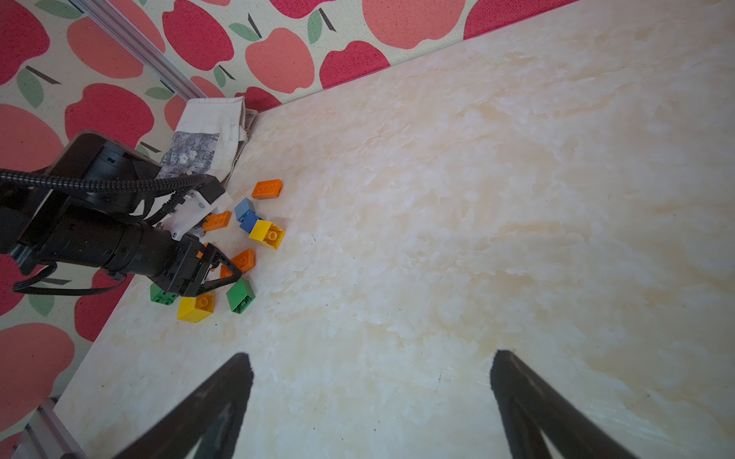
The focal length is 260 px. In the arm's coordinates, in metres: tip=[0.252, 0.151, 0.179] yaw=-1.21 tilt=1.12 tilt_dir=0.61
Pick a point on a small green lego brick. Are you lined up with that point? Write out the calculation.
Small green lego brick: pixel (241, 295)
Where the gripper would land if it went straight down: (458, 393)
Gap right in the image: about -0.289 m
Gap up in the image: about 0.116 m
Image right, in the arm's axes = (cos(yaw), sin(yaw)) = (cos(-1.21), sin(-1.21)) = (0.353, -0.936)
Image up, in the arm's axes = (-sin(yaw), cos(yaw)) = (0.936, 0.353)
Move = gap right * image right + gap up * image up = -0.289 * (0.353, -0.936) + 0.116 * (0.936, 0.353) = (0.007, 0.311) m
New position = tip + move = (0.252, 0.151) + (0.007, 0.311) = (0.259, 0.462) m
Length of the move = sqrt(0.007^2 + 0.311^2) = 0.311 m
Lined up (within 0.02 m)? 0.311 >= 0.02, so no
